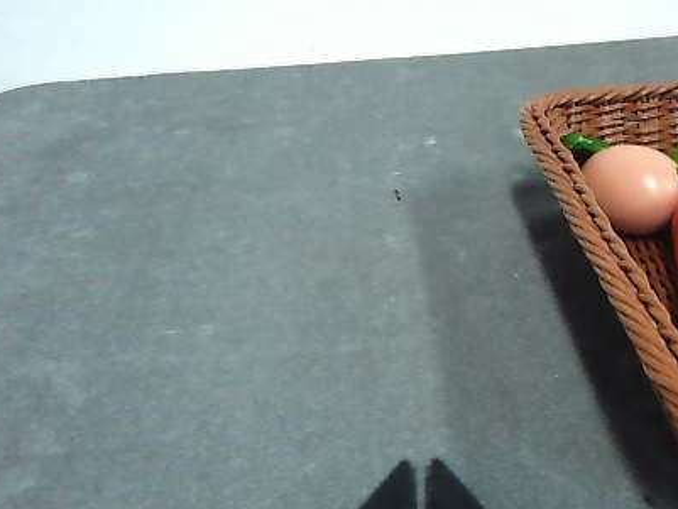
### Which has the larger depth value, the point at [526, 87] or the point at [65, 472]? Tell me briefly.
The point at [526, 87] is deeper.

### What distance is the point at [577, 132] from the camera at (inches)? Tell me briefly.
Roughly 16.4 inches from the viewpoint.

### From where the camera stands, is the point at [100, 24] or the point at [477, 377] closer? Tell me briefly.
The closer one is the point at [477, 377].

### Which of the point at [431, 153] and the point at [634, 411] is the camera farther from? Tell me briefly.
The point at [431, 153] is the more distant one.

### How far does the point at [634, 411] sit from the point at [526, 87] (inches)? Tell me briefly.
15.3 inches or so.

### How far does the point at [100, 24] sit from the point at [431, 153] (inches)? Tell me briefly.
Just about 13.5 inches.

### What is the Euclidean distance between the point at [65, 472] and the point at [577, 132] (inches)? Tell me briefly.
11.8 inches

